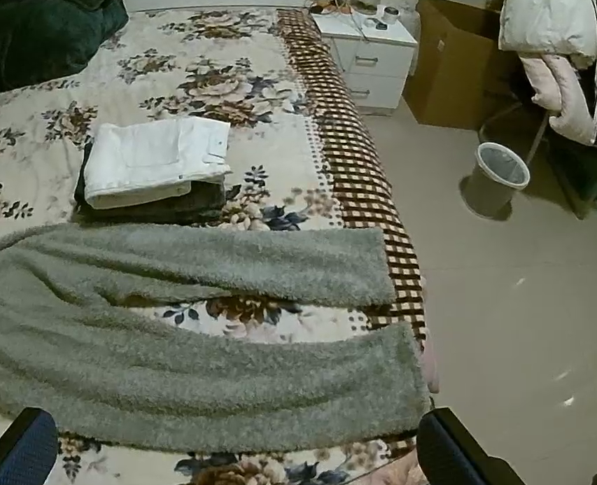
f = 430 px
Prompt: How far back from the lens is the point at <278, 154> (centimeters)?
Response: around 100.8 centimeters

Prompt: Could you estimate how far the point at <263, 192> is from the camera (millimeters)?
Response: around 929 millimeters

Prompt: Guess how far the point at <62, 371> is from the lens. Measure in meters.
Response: around 0.629 meters

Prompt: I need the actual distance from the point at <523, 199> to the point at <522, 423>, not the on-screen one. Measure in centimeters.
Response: around 108.3 centimeters

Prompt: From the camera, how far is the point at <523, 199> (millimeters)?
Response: around 1858 millimeters

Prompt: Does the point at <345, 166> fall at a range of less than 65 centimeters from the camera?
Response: no

